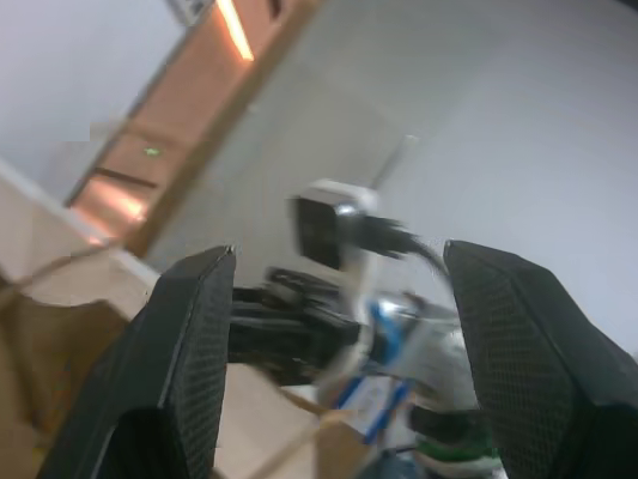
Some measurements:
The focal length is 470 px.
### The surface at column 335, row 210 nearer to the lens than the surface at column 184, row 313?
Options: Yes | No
No

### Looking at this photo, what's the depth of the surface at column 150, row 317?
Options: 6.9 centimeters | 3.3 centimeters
6.9 centimeters

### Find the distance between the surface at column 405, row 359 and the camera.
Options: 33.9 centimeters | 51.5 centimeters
33.9 centimeters

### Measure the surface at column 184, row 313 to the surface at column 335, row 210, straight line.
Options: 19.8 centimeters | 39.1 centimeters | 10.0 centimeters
19.8 centimeters

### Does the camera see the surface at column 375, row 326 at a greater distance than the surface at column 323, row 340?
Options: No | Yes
Yes

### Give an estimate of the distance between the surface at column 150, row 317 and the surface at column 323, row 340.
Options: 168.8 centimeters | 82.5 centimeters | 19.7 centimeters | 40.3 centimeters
19.7 centimeters

